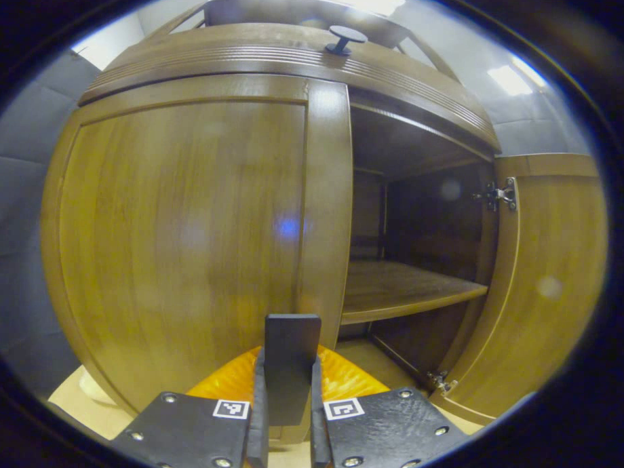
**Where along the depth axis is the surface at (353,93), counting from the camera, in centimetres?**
Around 17.3 centimetres.

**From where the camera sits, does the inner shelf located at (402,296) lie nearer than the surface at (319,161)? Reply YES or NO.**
NO.

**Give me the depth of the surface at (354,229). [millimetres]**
570 millimetres.

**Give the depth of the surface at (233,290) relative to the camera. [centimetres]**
The depth is 14.0 centimetres.

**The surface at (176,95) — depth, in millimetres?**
The depth is 118 millimetres.

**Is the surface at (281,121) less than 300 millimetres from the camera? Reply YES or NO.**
YES.

